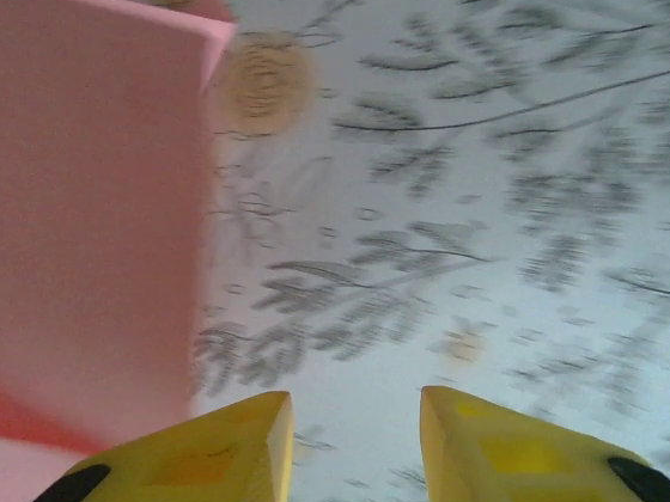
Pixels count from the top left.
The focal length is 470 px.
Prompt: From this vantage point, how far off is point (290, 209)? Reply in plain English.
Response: Point (290, 209) sits 14.1 cm from the camera.

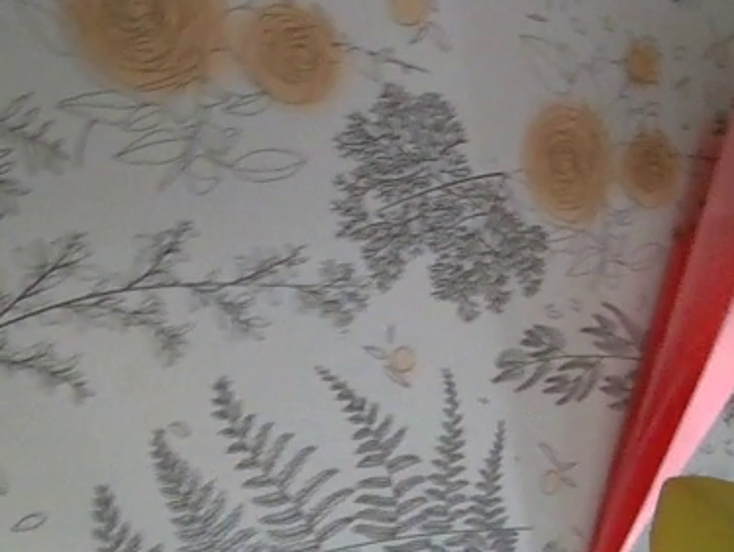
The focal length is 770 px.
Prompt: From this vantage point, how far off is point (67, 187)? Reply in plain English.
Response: Point (67, 187) sits 17.0 cm from the camera.

